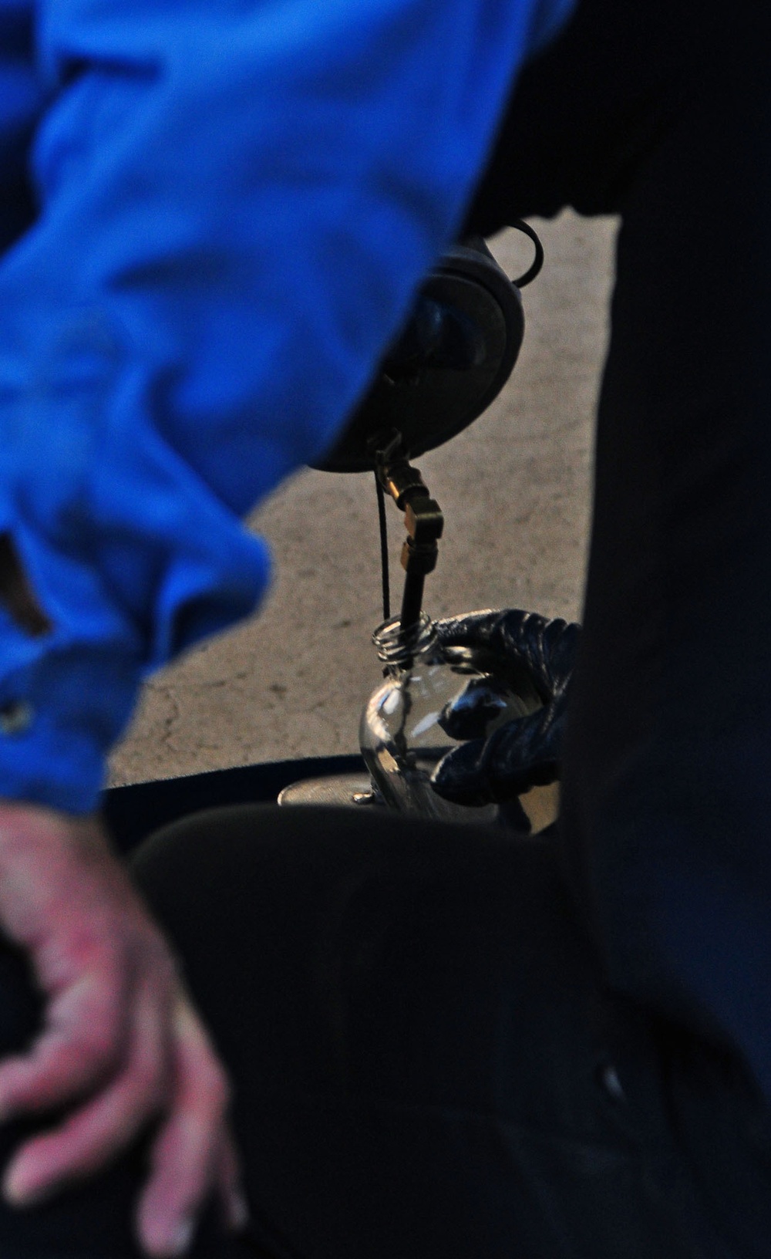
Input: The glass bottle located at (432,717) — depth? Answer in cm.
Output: About 108.8 cm.
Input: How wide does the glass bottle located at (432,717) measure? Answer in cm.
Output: About 9.5 cm across.
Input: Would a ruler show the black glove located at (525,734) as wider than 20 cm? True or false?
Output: false
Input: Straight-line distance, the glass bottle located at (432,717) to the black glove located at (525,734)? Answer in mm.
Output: It comes to 113 mm.
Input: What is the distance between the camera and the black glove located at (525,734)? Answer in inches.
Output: 38.8 in, roughly.
